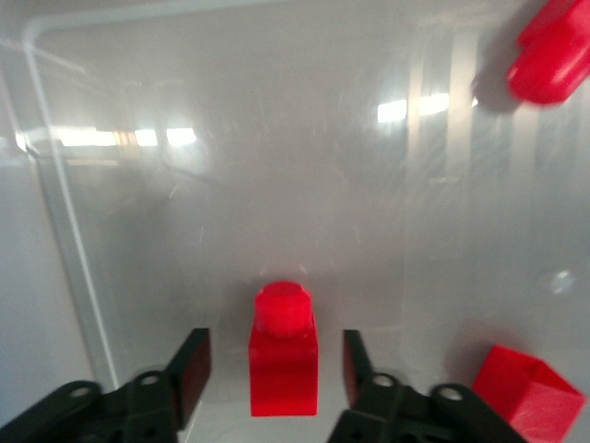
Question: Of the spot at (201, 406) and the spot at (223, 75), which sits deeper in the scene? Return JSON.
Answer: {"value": "spot at (201, 406)"}

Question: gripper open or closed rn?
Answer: Open

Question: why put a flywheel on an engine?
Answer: It stores rotational energy and smooths out the speed between power strokes.

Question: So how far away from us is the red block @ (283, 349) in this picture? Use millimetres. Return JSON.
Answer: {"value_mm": 154}

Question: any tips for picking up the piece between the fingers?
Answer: Close evenly on its flat sides and grip gently so it doesn't slip or twist.

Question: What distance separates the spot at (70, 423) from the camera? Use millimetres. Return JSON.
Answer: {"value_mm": 95}

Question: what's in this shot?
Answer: A black two-fingered gripper is over a smooth, shiny grey surface with a few small red plastic pieces on it, one of them sitting between the fingers.

